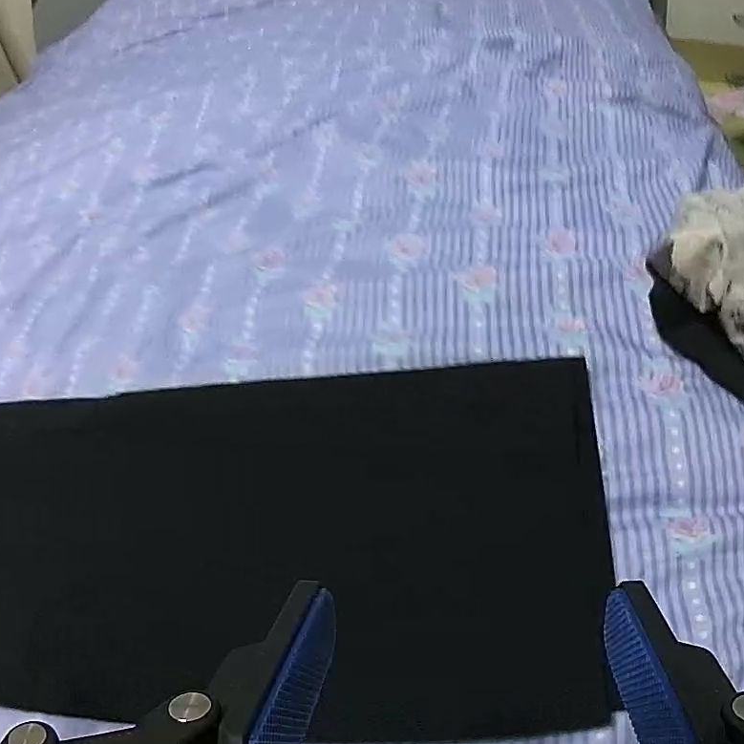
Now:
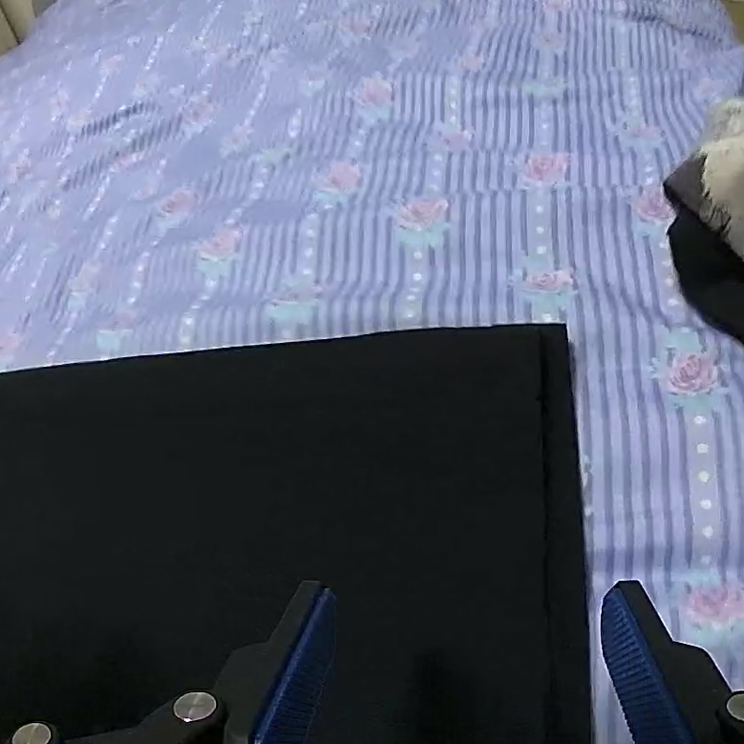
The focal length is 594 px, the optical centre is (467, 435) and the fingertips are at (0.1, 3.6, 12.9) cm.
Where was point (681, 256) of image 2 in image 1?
[657, 309]
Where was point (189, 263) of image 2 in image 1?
[296, 308]
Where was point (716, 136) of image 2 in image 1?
[680, 227]
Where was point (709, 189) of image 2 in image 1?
[675, 265]
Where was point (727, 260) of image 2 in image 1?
[688, 310]
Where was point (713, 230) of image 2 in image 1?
[679, 292]
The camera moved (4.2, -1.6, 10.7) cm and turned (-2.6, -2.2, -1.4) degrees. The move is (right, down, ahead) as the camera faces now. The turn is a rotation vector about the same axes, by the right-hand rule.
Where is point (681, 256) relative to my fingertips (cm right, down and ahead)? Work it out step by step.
Match in image 1: (657, 309)
Lens distortion: too large to triangulate
Depth by eye ≈ 20.5 cm
Right of the camera ≈ 8.0 cm
Down from the camera ≈ -6.7 cm
Offset = (right, down, depth) − fingertips = (8.0, -6.7, 20.5) − (0.1, 3.6, 12.9) = (7.9, -10.3, 7.6) cm
Between the fingers? no
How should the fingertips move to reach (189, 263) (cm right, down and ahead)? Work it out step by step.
Match in image 1: (296, 308)
Lens distortion: too large to triangulate
Depth by eye ≈ 26.2 cm
Right of the camera ≈ -13.8 cm
Down from the camera ≈ -8.5 cm
Offset = (right, down, depth) − fingertips = (-13.8, -8.5, 26.2) − (0.1, 3.6, 12.9) = (-13.9, -12.1, 13.3) cm
Between the fingers? no
